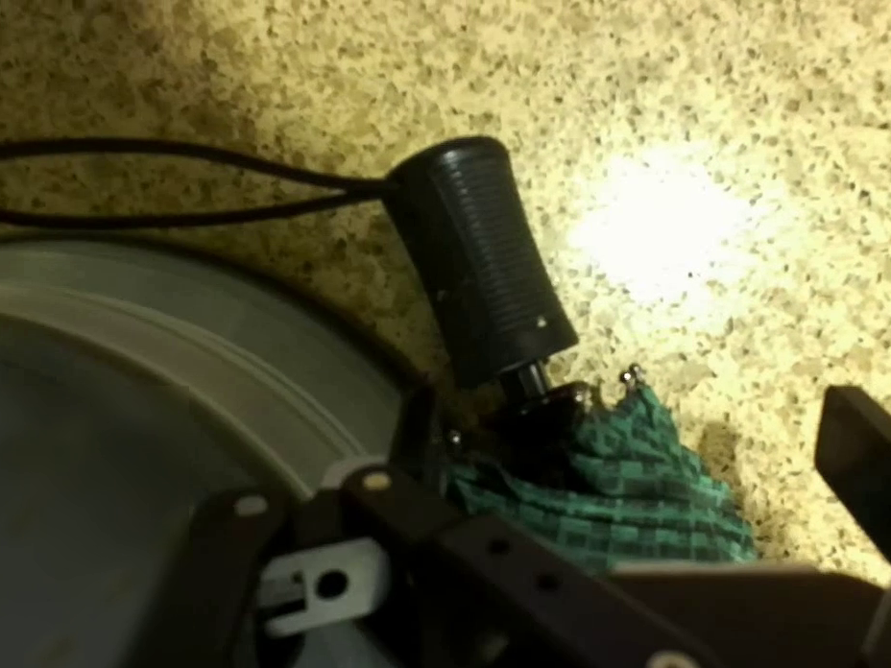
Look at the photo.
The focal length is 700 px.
**Question:** What should the robot do to move the green cloth located at [656, 512] to where the black ribbed handle located at [455, 202] is? Give the distances along the camera's left/right, up/down and forward/back.
**Answer:** 0.048 metres to the left; 0.074 metres up; 0.001 metres forward

**Question:** Does the black ribbed handle located at [455, 202] measure over 0.07 metres across?
**Answer:** no

**Question:** Quick one: in the image, is the grey disc located at [118, 382] right of the green cloth located at [656, 512] or left of it?
**Answer:** left

**Question:** To get the black ribbed handle located at [455, 202] onto the grey disc located at [118, 382], is the required image direction down or up?
**Answer:** down

